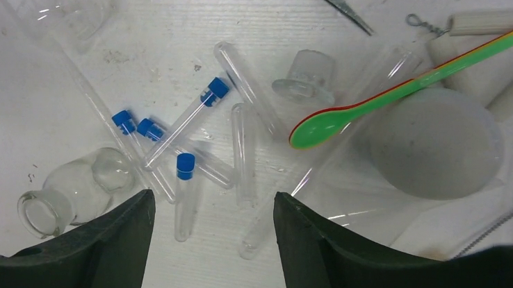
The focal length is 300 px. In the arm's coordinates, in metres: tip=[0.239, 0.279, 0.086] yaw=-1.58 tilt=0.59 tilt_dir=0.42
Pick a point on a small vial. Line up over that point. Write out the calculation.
Small vial: at (185, 207)
Spot straight below the gripper: (243, 147)
Error right in the picture: about -0.047 m
Error up in the picture: about -0.055 m
Picture right, in the arm's axes = (cos(yaw), sin(yaw)) = (cos(-1.58), sin(-1.58)) = (-0.009, -1.000)
Picture up, in the arm's axes = (-sin(yaw), cos(yaw)) = (1.000, -0.009)
Move = error right * picture right + error up * picture up = -0.047 * (-0.009, -1.000) + (-0.055) * (1.000, -0.009) = (-0.055, 0.047) m
Target = tip + move = (0.239, 0.279) + (-0.055, 0.047) = (0.184, 0.326) m
Distance to move = sqrt((-0.055)^2 + 0.047^2) = 0.072 m
Lined up before the move (within 0.02 m)? 0.072 >= 0.02, so no
